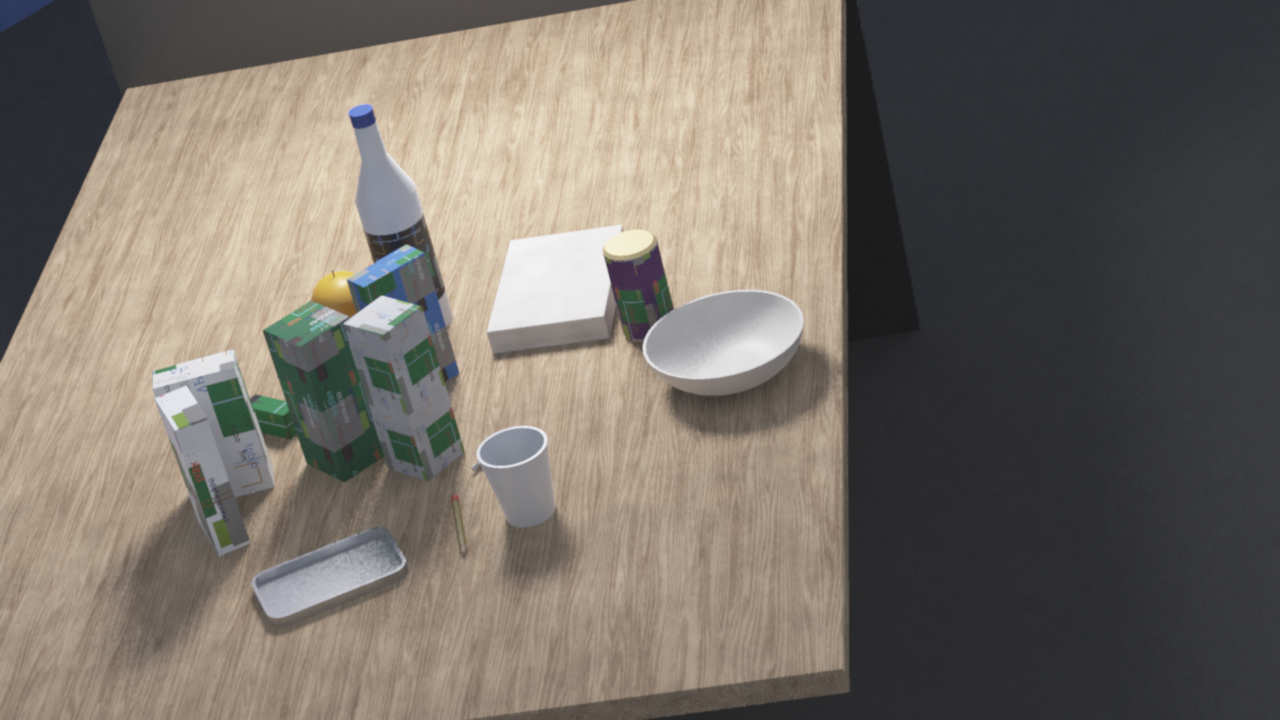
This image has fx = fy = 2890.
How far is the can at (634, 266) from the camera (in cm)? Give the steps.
Real span ≈ 11.8 cm
Opposite edges: (626, 231), (650, 328)
Apparent span = √((650 − 626)² + (328 − 231)²) = 100 px
Depth = focal length × real span ÷ apparent span = 2890 × 11.8 ÷ 100 = 341.0 cm
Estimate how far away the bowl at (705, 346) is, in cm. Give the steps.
Real span ≈ 18.3 cm
Opposite edges: (646, 359), (802, 327)
Apparent span = √((802 − 646)² + (359 − 327)²) = 159 px
Depth = focal length × real span ÷ apparent span = 2890 × 18.3 ÷ 159 = 332.6 cm
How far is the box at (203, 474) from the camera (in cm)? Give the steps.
Real span ≈ 19.0 cm
Opposite edges: (174, 391), (231, 550)
Apparent span = √((231 − 174)² + (550 − 391)²) = 169 px
Depth = focal length × real span ÷ apparent span = 2890 × 19.0 ÷ 169 = 324.9 cm
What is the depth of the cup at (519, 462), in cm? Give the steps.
Real span ≈ 10.9 cm
Opposite edges: (504, 430), (546, 519)
Apparent span = √((546 − 504)² + (519 − 430)²) = 98 px
Depth = focal length × real span ÷ apparent span = 2890 × 10.9 ÷ 98 = 321.4 cm
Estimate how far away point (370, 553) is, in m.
3.179
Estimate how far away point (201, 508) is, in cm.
321.7
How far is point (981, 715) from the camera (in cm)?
373.4
